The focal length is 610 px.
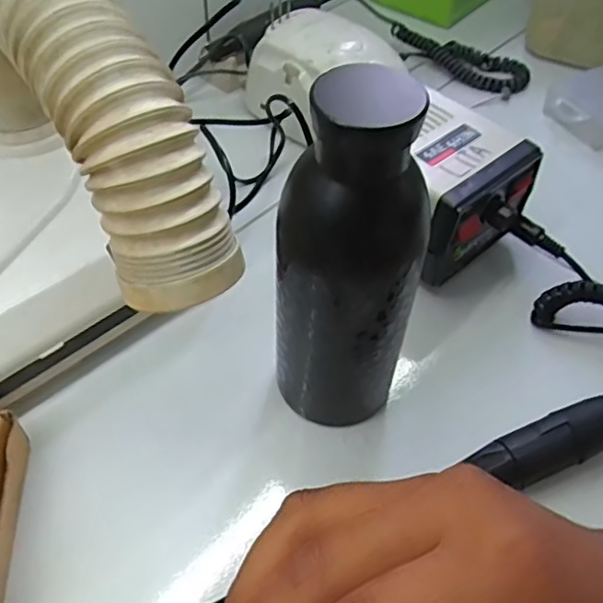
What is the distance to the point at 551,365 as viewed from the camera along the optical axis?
42.4 cm

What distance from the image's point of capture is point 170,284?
28.0 cm

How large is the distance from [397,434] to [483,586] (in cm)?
31.9

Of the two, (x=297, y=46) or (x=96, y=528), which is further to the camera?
(x=297, y=46)

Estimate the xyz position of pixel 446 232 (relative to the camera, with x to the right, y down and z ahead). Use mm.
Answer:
(92, -44, 388)

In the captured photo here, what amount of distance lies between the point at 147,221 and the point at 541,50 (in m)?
0.559

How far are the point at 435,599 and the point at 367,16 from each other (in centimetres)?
62.1

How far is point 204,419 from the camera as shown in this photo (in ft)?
1.258

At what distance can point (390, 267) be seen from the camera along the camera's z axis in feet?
0.900

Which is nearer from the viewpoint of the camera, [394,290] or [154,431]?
[394,290]

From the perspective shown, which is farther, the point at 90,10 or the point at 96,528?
the point at 96,528

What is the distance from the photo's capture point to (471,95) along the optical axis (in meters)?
0.613

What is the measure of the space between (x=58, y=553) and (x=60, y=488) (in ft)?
0.117

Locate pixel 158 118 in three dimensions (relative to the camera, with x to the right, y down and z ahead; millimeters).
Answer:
(-62, -80, 258)

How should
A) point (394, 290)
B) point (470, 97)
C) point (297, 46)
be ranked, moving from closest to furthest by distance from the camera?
point (394, 290)
point (297, 46)
point (470, 97)

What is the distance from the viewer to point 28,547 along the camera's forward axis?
334 mm

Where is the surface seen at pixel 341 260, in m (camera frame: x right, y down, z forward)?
(0.018, -0.019, 0.275)

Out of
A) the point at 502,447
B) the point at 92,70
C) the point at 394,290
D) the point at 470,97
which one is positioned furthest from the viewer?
the point at 470,97

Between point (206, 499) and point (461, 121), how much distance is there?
0.985 ft

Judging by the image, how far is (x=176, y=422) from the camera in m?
0.383

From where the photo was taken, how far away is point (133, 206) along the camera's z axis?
0.263 meters

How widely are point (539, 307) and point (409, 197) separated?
0.200 m

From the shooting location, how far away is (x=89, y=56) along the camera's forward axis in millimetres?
253
